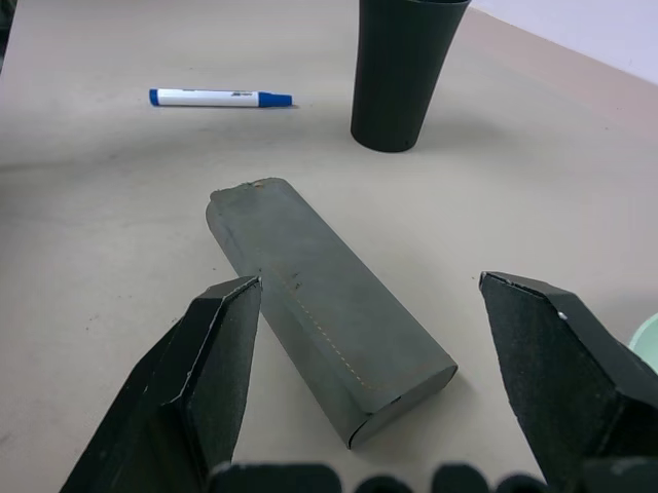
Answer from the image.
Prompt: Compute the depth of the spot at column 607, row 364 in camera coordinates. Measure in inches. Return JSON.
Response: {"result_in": 2.4}

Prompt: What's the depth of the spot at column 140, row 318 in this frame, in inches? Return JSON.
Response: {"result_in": 7.7}

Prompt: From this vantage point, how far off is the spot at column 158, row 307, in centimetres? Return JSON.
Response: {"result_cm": 20.2}

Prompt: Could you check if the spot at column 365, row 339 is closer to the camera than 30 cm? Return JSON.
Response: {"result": true}

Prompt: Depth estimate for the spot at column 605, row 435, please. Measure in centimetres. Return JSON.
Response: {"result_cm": 6.1}

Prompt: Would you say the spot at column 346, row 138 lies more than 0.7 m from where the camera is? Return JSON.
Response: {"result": false}

